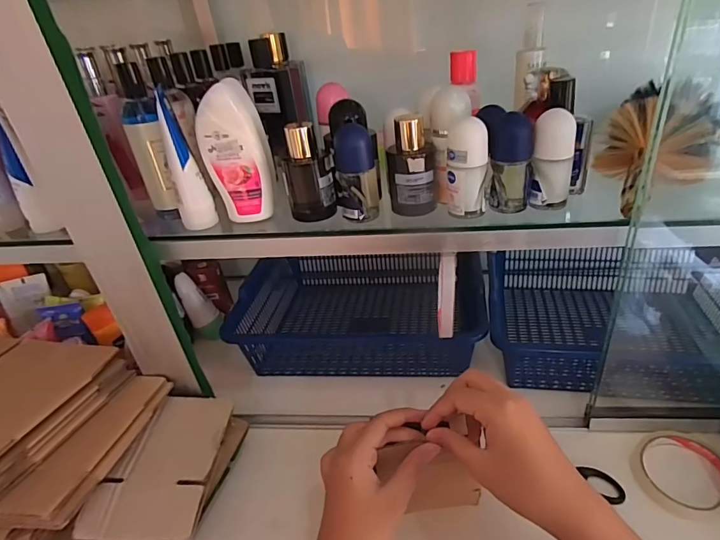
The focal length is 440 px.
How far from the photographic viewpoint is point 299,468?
0.48 meters

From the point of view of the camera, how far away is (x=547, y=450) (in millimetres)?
312

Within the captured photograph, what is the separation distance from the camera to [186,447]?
0.46 m

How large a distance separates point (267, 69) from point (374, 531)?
20.38 inches

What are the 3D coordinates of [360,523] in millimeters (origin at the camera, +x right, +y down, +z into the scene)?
(2, 195, 338)

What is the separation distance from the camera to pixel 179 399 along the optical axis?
49.9 cm

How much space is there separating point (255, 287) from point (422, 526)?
1.306 ft

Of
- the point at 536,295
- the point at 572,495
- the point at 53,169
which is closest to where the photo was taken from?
the point at 572,495

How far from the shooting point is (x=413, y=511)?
1.383 feet

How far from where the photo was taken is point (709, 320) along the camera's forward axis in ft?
1.90

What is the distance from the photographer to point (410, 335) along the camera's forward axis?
0.66 m

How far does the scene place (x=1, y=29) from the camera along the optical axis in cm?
33.3

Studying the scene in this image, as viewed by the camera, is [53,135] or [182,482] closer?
[53,135]

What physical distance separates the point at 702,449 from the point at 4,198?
30.63 inches

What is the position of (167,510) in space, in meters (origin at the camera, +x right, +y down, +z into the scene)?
(-0.172, 0.218, 0.414)

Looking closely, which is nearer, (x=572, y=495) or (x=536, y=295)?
(x=572, y=495)

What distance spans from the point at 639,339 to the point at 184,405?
0.59 meters

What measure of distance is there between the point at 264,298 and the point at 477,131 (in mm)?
440

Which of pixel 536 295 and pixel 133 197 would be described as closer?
pixel 133 197

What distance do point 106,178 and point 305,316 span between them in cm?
38.9

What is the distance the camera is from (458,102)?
396 mm

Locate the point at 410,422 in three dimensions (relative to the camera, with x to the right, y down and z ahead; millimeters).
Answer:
(46, 136, 387)

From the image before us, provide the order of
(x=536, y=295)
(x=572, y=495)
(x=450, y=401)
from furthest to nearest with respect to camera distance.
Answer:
1. (x=536, y=295)
2. (x=450, y=401)
3. (x=572, y=495)
